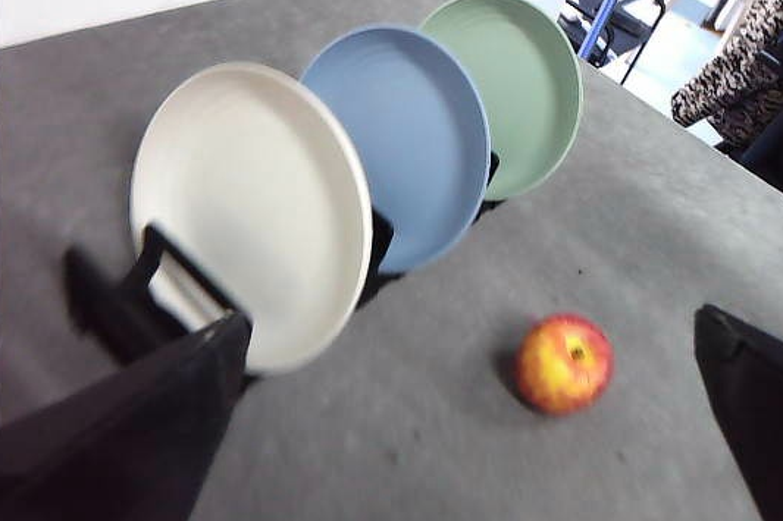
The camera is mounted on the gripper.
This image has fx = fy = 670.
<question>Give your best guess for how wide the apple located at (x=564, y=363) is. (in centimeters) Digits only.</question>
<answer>7.2</answer>
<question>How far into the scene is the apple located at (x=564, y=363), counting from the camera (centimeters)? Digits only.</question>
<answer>50.2</answer>
